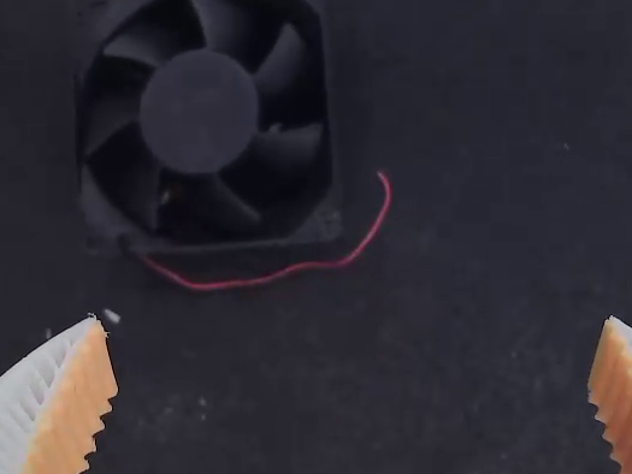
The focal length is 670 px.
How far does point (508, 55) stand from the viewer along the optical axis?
0.816ft

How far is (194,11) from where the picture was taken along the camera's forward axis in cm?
22.9

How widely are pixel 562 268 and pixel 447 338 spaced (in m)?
0.06

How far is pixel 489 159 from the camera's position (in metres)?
0.25

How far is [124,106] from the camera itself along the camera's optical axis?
236 millimetres

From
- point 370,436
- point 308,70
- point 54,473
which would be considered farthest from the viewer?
point 370,436

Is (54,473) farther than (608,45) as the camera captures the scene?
No

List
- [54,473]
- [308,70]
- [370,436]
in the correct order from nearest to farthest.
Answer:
[54,473] < [308,70] < [370,436]

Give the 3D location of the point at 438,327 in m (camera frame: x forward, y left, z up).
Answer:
(0.256, -0.048, -0.036)

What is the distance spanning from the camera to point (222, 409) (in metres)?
0.26

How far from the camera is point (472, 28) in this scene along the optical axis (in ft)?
0.82

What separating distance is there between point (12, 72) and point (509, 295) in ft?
0.76

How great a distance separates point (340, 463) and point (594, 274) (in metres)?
0.13

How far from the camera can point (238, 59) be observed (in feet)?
0.76

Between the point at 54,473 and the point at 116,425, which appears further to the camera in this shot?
the point at 116,425

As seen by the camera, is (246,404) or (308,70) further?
(246,404)

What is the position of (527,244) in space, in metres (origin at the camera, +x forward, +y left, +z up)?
(0.253, -0.084, -0.003)

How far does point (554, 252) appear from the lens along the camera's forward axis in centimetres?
25.3

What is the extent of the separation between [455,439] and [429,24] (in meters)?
0.17

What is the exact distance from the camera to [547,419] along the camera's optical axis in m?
0.26

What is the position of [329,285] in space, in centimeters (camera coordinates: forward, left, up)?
(25.6, -0.5, -1.9)

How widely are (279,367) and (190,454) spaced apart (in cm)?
5.7

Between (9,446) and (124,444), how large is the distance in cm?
18.4
